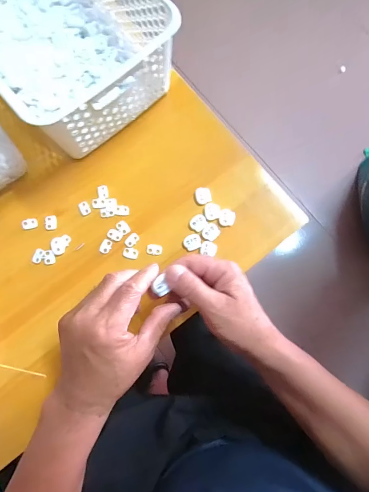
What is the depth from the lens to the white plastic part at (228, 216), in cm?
40.2
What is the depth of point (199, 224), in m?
0.399
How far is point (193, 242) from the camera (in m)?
0.395
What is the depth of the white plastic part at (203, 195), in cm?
40.8
